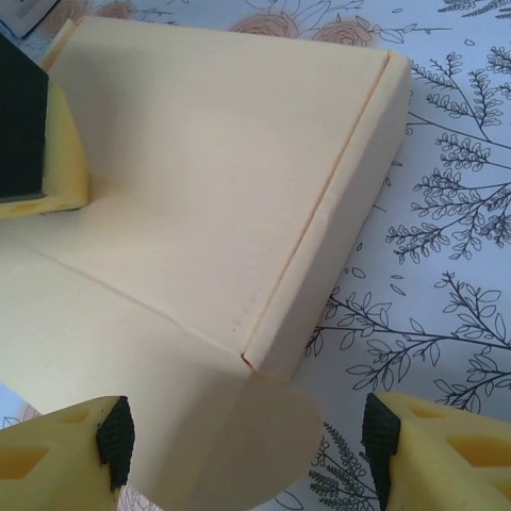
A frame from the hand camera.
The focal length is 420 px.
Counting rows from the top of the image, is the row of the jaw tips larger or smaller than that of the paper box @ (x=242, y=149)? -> larger
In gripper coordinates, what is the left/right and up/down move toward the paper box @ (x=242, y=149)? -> left: 0.001m, then up: 0.047m
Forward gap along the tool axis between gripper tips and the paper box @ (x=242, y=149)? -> roughly 0.060m
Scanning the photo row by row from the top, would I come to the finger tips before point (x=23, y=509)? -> yes
